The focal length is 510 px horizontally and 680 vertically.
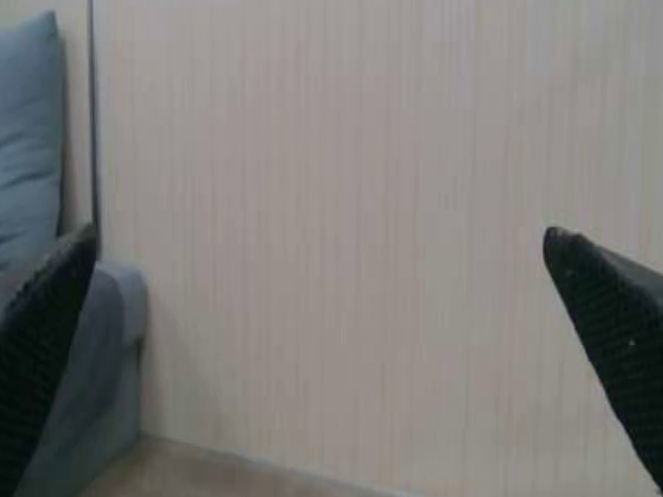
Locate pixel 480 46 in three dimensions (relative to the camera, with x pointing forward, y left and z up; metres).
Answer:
(0.843, -0.233, 0.241)

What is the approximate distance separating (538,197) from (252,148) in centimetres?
49.9

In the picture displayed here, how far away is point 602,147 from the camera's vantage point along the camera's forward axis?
82.0cm

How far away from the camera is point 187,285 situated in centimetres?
106.8

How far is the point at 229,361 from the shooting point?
3.495ft

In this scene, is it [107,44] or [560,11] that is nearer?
[560,11]

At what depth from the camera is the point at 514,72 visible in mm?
836

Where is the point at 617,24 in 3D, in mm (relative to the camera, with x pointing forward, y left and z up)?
(786, -408, 244)

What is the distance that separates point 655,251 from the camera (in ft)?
2.703

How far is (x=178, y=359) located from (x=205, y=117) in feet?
1.296

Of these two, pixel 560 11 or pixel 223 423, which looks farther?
pixel 223 423

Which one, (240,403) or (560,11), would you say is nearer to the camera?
(560,11)

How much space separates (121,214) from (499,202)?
0.759 m

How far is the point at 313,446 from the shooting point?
104.0 cm

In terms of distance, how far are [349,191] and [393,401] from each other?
0.300m

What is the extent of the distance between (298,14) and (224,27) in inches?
5.93

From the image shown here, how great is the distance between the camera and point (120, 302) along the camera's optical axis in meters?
0.998

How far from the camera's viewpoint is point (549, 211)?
0.855 m

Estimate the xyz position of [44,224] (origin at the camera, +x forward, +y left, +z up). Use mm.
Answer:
(1000, 587, 36)

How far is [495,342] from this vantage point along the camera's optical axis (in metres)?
0.911

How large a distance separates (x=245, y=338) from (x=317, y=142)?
0.333 metres
